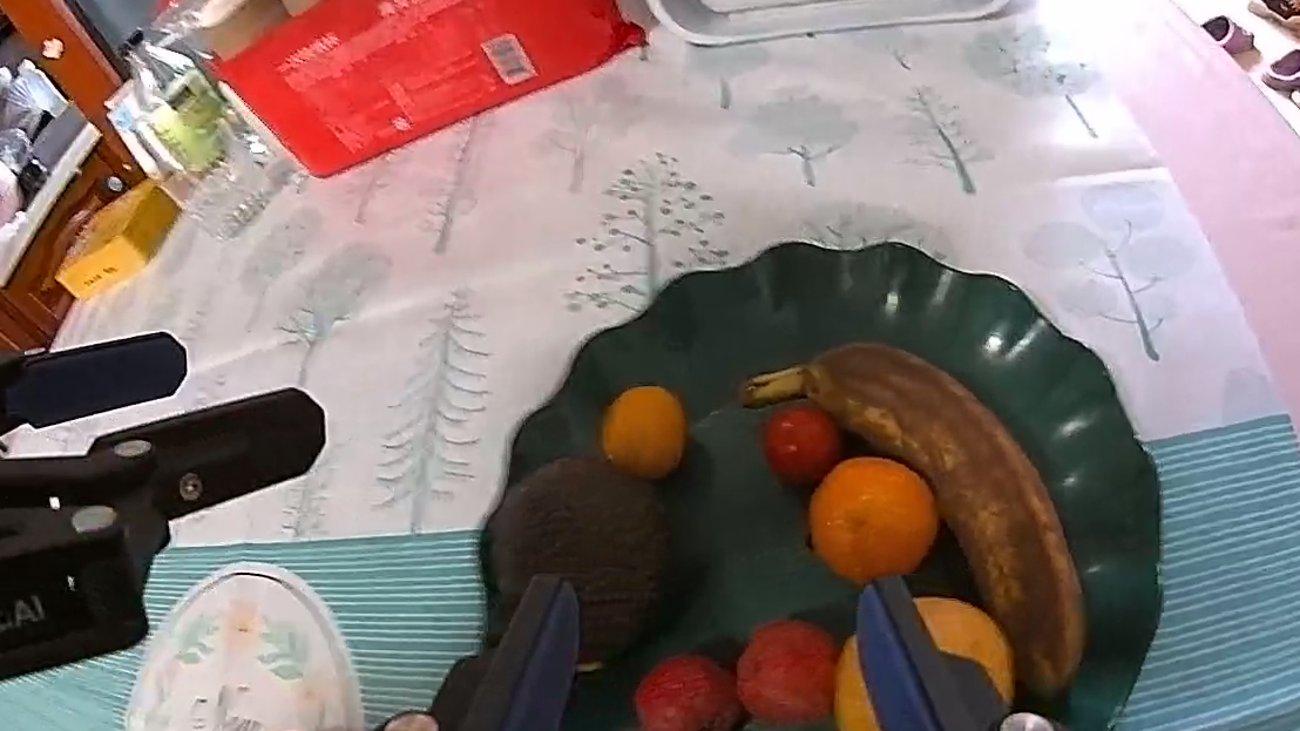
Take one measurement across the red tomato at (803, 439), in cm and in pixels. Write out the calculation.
Actual size ≈ 2.7 cm
Edges: (772, 470), (827, 416)
Size in pixels = √((827 - 772)² + (470 - 416)²) = 77 px
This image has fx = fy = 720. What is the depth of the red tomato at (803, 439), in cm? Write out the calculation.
Distance = focal length · actual size / size in pixels = 720 · 2.7 / 77 = 25.2 cm
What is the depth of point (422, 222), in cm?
42.7
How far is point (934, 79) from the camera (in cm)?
37.4
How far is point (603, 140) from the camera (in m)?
0.418
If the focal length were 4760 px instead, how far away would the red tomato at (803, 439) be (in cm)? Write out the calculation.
Distance = focal length · actual size / size in pixels = 4760 · 2.7 / 77 = 166.9 cm
